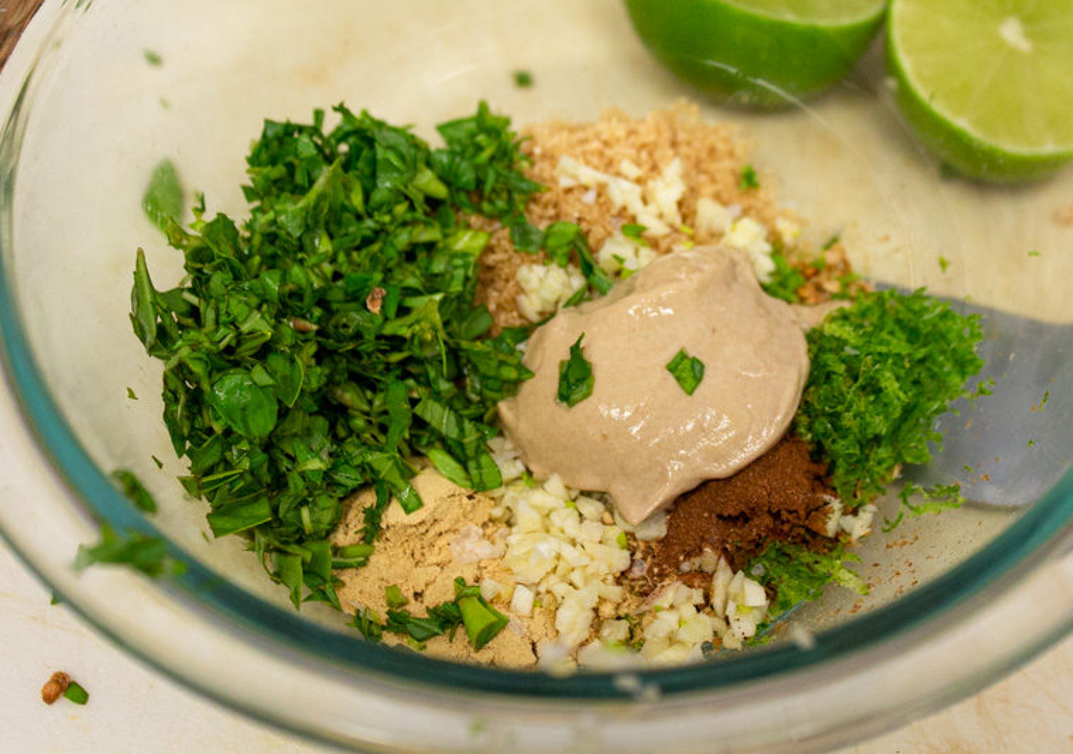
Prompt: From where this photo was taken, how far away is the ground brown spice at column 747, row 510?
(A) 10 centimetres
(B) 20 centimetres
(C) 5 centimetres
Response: B

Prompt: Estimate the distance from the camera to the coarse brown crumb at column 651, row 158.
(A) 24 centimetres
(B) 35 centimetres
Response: A

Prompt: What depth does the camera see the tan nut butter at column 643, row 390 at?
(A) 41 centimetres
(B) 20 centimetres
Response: B

